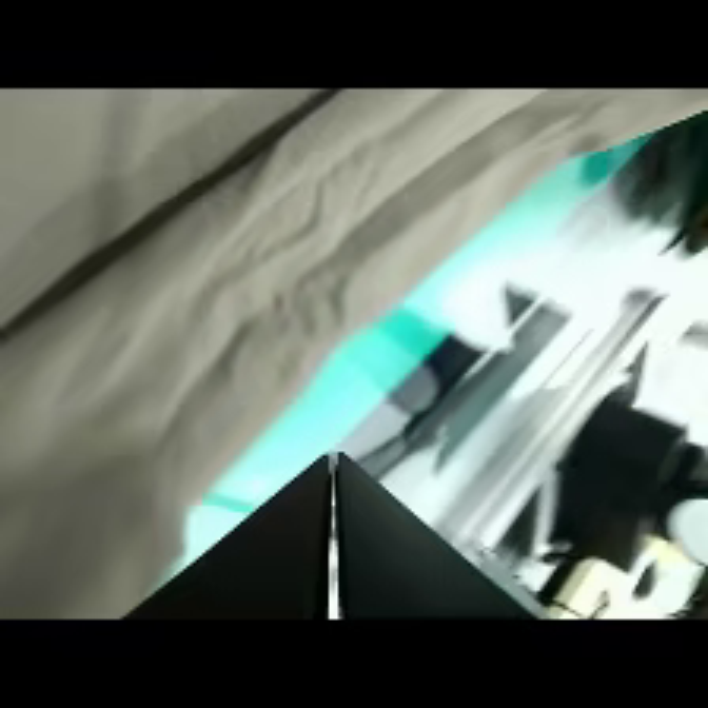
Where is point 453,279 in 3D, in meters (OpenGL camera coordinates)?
(0.068, 0.047, -0.415)

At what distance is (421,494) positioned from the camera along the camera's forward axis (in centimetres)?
48.1

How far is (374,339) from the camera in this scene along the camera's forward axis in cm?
37.4

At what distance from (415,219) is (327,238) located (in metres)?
0.07

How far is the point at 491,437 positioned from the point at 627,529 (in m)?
0.15

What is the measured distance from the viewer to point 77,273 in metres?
0.23

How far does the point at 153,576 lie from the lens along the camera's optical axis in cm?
30.8

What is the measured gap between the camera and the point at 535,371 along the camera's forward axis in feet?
1.87

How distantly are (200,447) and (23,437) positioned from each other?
0.08m

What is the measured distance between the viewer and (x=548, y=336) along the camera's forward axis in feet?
1.85

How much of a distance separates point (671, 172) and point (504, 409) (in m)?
0.28

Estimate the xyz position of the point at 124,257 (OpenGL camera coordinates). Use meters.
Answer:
(-0.064, 0.034, -0.236)

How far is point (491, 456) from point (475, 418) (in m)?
0.05

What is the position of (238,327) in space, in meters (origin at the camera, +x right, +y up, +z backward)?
(-0.035, 0.015, -0.289)

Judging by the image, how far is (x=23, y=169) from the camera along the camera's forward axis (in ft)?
0.67

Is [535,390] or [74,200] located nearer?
[74,200]

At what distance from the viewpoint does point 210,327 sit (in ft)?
0.91

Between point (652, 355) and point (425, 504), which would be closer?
point (425, 504)

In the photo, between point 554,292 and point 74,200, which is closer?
point 74,200

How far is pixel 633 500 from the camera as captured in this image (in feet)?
1.90

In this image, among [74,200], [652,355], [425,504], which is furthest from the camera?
[652,355]

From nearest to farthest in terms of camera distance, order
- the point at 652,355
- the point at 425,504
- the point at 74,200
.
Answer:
1. the point at 74,200
2. the point at 425,504
3. the point at 652,355

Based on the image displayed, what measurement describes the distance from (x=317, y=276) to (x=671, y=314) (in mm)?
571
